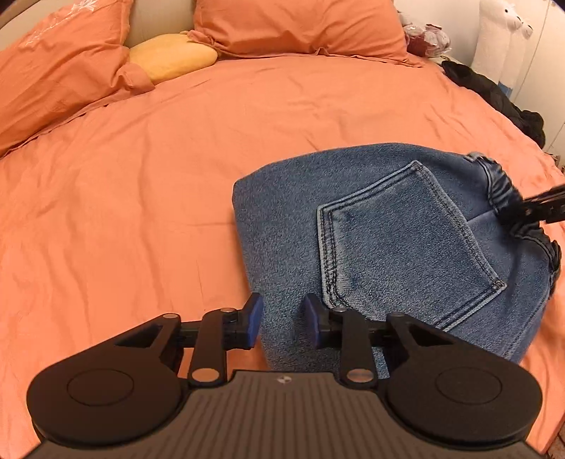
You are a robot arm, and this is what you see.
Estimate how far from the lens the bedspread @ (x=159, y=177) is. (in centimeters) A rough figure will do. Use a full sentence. The bedspread @ (x=159, y=177) has a depth from the camera of 28 cm.
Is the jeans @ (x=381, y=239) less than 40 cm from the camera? yes
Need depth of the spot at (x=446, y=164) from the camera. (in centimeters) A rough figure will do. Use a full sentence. The camera is separated from the spot at (x=446, y=164) by 21 cm.
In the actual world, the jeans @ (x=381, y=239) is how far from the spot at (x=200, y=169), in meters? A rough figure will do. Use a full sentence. The direct distance between the jeans @ (x=381, y=239) and the spot at (x=200, y=169) works out to 0.22 m.
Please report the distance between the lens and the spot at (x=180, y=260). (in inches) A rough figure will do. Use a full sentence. Seen from the camera, the spot at (x=180, y=260) lies at a depth of 9 in.
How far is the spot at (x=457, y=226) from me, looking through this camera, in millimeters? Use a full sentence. The spot at (x=457, y=226) appears at a camera distance of 177 mm.
